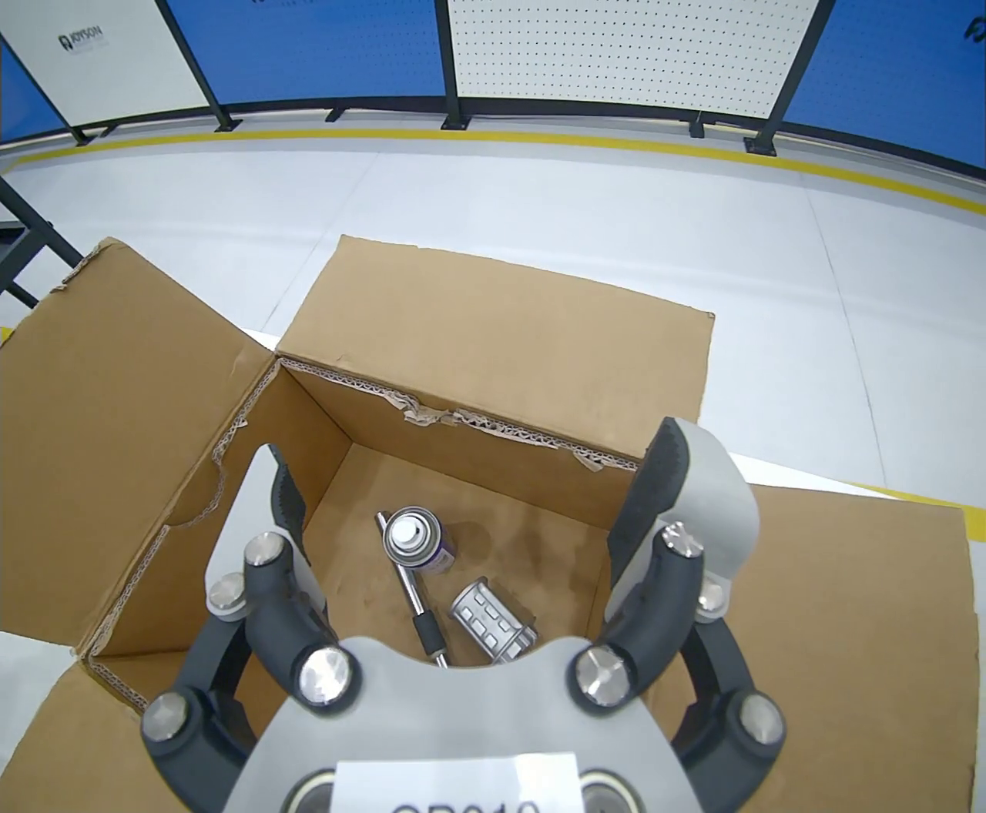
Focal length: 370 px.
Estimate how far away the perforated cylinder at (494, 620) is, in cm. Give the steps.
True size: about 3.4 cm
Edge pixels: (474, 640), (508, 608)
Size in the image = sqrt((508 - 474)^2 + (640 - 608)^2) = 47 px
Depth = focal length * true size / size in the image = 370 * 3.4 / 47 = 26.8 cm
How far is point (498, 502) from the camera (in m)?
0.37
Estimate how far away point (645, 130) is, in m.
1.71
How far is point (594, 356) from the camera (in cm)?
24.8
